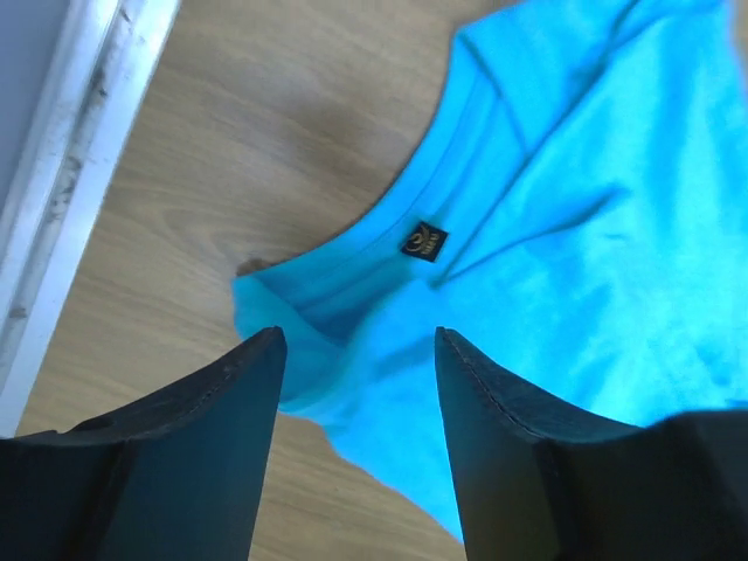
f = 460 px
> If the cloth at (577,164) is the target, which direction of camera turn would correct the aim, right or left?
Right
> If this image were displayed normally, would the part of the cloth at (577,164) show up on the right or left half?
Right
